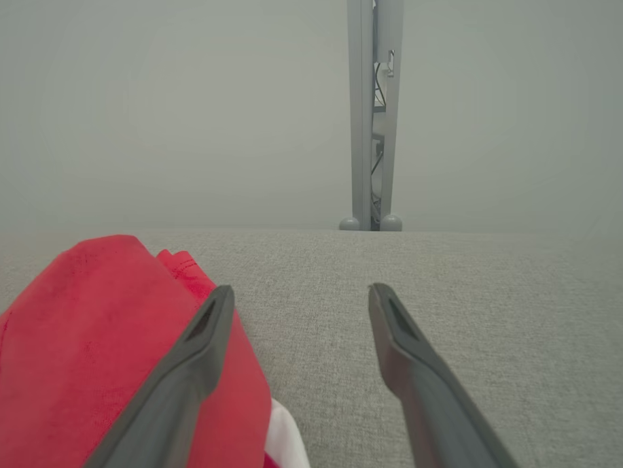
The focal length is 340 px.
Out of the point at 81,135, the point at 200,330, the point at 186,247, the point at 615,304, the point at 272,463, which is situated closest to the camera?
the point at 200,330

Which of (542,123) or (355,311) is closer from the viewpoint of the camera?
(355,311)

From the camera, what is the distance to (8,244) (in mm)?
379

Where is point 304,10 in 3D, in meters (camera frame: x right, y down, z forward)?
(-0.011, -0.317, 0.500)

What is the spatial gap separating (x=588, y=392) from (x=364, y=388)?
110 millimetres

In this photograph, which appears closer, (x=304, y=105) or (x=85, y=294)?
(x=85, y=294)

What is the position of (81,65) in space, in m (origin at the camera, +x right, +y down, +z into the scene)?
(-0.392, -0.287, 0.568)

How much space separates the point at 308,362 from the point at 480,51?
1.668ft

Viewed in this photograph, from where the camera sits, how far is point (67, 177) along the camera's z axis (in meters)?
0.670

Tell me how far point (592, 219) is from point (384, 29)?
1.494 feet

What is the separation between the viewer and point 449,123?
54.1 centimetres

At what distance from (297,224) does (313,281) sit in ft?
1.316

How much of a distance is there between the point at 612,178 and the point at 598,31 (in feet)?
0.706

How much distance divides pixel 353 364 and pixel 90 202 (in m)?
0.723

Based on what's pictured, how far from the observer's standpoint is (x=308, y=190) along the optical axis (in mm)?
619

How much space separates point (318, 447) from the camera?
0.140m

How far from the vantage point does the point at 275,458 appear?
10.8 cm

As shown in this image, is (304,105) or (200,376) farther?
(304,105)

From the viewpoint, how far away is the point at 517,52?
48.6 cm

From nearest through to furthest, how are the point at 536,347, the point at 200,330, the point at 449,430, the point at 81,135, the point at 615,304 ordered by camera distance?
the point at 449,430
the point at 200,330
the point at 536,347
the point at 615,304
the point at 81,135

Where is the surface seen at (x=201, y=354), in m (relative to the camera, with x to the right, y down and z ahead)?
(-0.026, 0.029, 0.075)

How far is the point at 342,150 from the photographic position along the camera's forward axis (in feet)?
1.905

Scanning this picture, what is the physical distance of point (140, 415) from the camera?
58 mm
